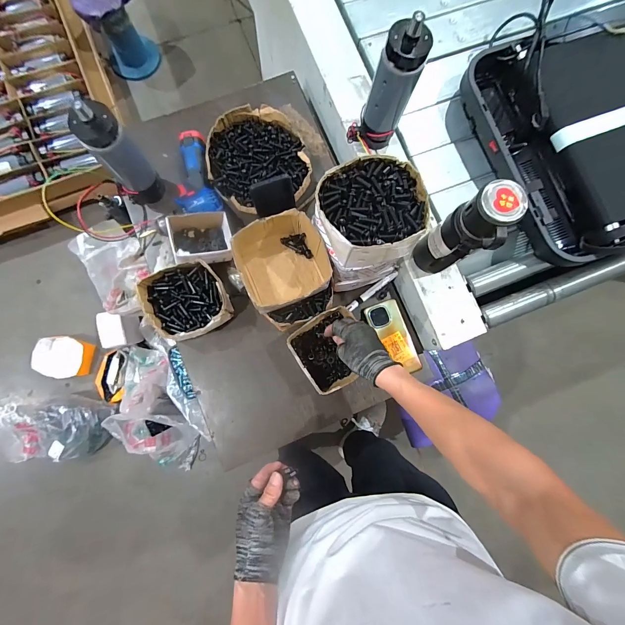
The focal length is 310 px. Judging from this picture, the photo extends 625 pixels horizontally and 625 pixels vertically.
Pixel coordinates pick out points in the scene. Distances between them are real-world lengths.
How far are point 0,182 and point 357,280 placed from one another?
1424 millimetres

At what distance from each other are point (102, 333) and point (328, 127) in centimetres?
102.9

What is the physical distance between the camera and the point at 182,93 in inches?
57.06

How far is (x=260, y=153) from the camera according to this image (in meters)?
0.665

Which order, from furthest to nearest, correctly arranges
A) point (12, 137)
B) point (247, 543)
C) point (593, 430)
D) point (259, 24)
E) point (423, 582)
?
point (593, 430)
point (12, 137)
point (259, 24)
point (247, 543)
point (423, 582)

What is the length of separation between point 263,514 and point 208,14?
212.6 centimetres

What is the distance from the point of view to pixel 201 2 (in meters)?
1.548

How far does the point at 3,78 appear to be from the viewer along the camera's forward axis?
119.0cm

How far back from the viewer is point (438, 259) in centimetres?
54.5

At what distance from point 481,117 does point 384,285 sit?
15.25 inches

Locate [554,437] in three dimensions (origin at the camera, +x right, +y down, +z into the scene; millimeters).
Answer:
(1231, 635, 1575)

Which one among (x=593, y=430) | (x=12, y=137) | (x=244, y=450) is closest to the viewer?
(x=244, y=450)

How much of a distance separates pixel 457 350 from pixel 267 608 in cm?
88.0

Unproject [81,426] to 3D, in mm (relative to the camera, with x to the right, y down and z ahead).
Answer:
(-833, 412, 1118)

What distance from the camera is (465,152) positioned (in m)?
0.685

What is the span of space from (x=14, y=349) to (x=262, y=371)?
134.3cm

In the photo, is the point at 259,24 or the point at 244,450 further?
the point at 259,24

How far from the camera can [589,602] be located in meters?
0.223

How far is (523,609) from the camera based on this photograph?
238 millimetres

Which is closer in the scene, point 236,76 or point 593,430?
point 236,76

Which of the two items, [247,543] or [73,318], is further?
[73,318]

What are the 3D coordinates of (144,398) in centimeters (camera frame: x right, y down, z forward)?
(-61.5, 31.6, 113.3)

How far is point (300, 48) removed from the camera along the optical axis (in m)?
0.753
